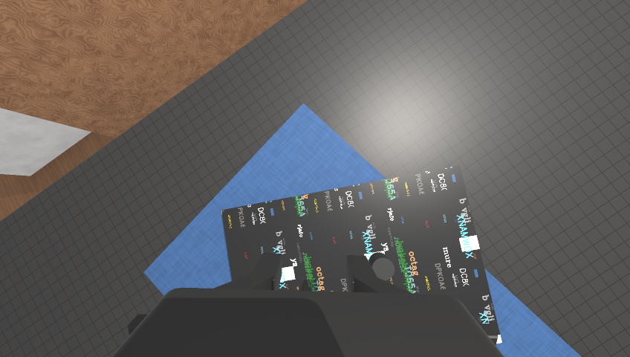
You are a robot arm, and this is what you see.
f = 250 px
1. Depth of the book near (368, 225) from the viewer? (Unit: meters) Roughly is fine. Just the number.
0.22
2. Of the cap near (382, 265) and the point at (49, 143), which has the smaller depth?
cap near (382, 265)
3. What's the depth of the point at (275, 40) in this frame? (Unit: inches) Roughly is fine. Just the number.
10
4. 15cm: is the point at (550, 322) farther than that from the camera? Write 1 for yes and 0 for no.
1
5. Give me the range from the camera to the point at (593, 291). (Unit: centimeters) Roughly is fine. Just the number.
21
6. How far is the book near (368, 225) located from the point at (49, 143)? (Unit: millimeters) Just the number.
1545
